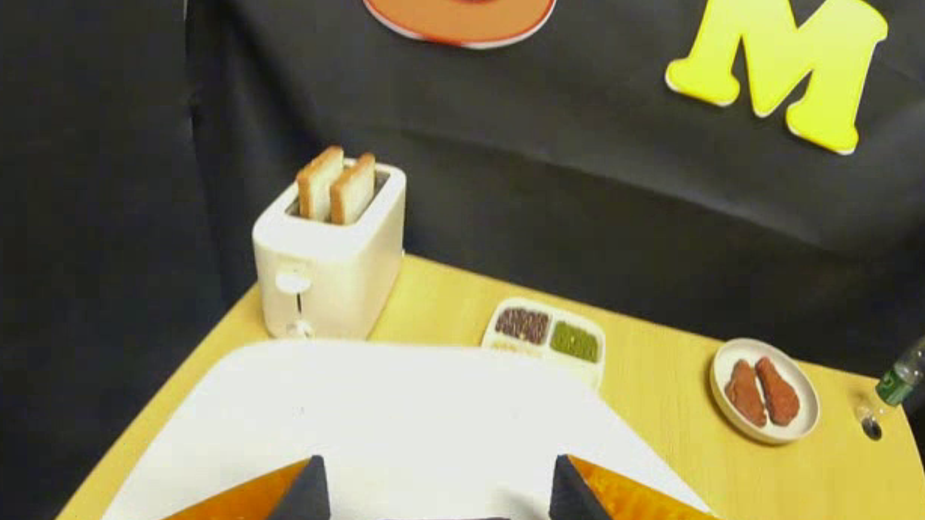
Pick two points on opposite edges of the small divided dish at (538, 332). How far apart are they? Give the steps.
Actual size ≈ 16.0 cm
Opposite edges: (491, 316), (604, 358)
Size in pixels = √((604 − 491)² + (358 − 316)²) = 121 px
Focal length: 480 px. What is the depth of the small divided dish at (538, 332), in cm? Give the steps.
Depth = focal length × actual size / size in pixels = 480 × 16.0 / 121 = 63.5 cm
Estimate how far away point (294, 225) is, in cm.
46.2
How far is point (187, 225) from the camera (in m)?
0.76
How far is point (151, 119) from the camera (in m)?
0.59
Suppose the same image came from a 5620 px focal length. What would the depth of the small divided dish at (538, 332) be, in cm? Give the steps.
Depth = focal length × actual size / size in pixels = 5620 × 16.0 / 121 = 743.1 cm
